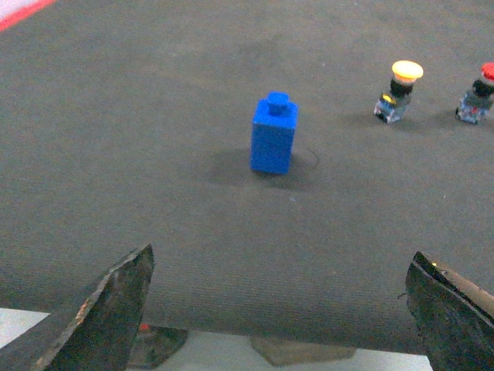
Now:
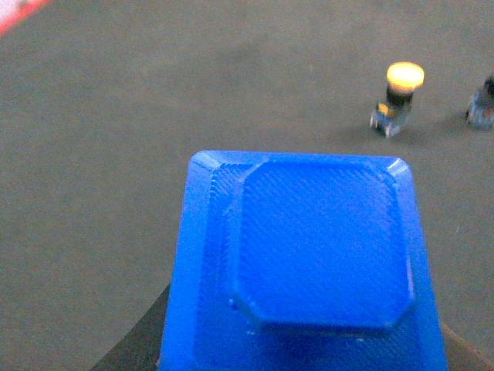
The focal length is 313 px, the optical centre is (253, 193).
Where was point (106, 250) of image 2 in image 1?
[146, 191]
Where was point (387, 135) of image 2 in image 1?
[388, 121]
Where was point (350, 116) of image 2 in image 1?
[356, 105]
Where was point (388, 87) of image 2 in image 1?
[392, 78]
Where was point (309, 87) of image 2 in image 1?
[321, 79]
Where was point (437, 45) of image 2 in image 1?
[434, 56]
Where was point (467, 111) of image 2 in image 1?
[456, 109]
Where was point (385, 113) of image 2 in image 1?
[388, 101]
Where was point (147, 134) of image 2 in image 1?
[177, 105]
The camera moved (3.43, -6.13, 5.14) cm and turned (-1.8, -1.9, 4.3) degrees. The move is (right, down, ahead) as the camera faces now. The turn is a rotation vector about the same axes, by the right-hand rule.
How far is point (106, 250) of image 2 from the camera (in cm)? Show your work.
Match in image 1: (146, 191)
Lens distortion: small
With the camera's turn undone = (146, 191) rotated by (1.8, 1.9, -4.3) degrees = (157, 189)
Shift in y = 189 - 250 = -61 px
Pixels from centre = 189 - 193 = -4 px
Depth = (focal length * move down - pixels from centre * move ahead) / shift = (313 * (-6.13) - (-4) * 5.14) / (-61) = (-1918.69 - (-20.56)) / (-61) = -1898.13 / (-61) = 31.1 cm
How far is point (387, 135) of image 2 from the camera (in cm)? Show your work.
Match in image 1: (388, 121)
Lens distortion: small
With the camera's turn undone = (388, 121) rotated by (1.8, 1.9, -4.3) degrees = (395, 99)
Shift in y = 99 - 135 = -36 px
Pixels from centre = 99 - 193 = -94 px
Depth = (focal length * move down - pixels from centre * move ahead) / shift = (313 * (-6.13) - (-94) * 5.14) / (-36) = (-1918.69 - (-483.16)) / (-36) = -1435.53 / (-36) = 39.9 cm
